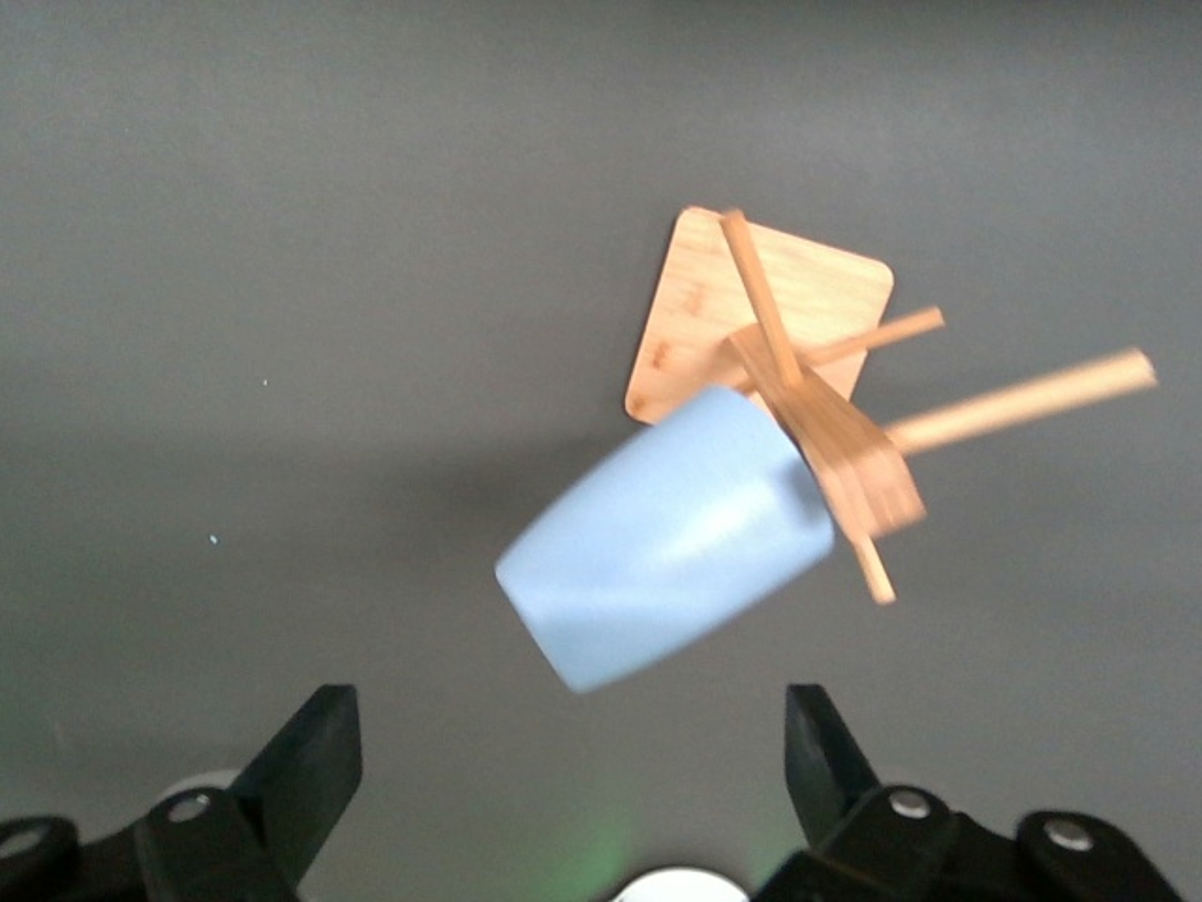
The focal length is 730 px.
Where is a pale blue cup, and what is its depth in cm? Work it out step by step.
Pixel: (703, 515)
Opposite edges: (530, 629), (797, 451)
Span in the image = sqrt((797 - 530)**2 + (629 - 451)**2) = 321 px
Real span ~ 10.8 cm
Depth = focal length * real span / span in the image = 730 * 10.8 / 321 = 24.6 cm
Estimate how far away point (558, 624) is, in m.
0.240
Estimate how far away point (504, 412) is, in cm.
57.3
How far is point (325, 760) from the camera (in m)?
0.134
